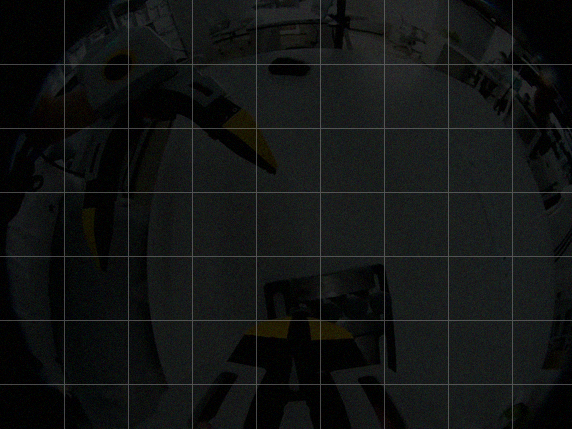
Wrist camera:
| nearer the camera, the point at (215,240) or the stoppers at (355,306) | The stoppers at (355,306) |
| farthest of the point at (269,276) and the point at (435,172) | The point at (435,172) |
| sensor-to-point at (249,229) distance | 22.3 cm |
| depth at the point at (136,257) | 21.7 cm |
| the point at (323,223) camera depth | 22.1 cm |
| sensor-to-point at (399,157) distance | 24.7 cm |
